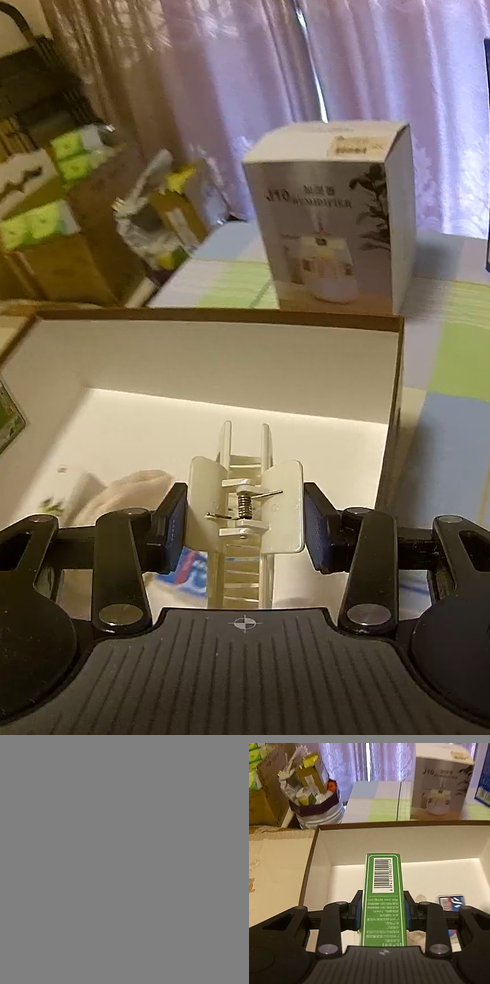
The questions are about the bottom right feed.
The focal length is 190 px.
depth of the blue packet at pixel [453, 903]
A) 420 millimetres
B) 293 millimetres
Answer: B
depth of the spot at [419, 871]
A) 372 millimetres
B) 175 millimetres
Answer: A
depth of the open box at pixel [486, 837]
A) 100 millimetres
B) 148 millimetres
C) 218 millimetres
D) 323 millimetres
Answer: D
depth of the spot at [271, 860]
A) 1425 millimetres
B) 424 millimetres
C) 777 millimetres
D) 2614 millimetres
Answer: C
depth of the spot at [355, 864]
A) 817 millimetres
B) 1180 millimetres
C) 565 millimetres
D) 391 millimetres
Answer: D
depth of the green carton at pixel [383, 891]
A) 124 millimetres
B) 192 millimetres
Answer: A
